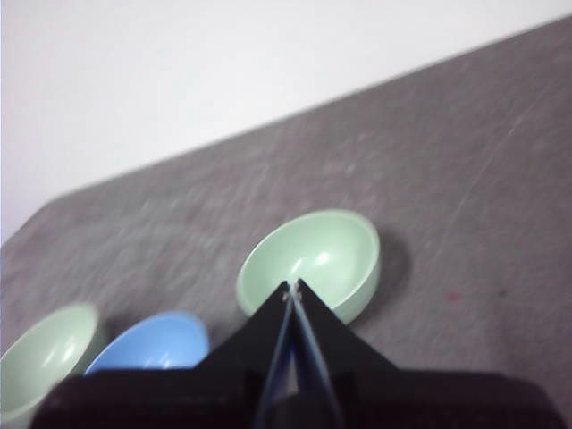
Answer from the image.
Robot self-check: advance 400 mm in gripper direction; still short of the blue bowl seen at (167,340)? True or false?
false

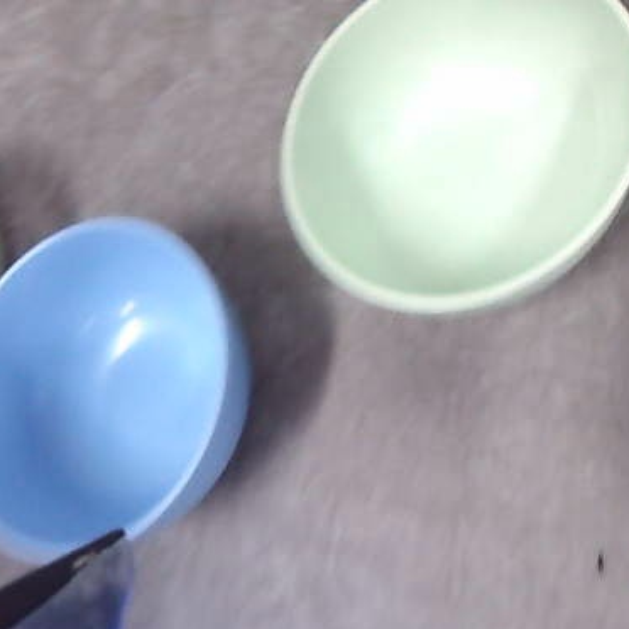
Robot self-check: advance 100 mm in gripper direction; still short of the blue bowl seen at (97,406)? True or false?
true

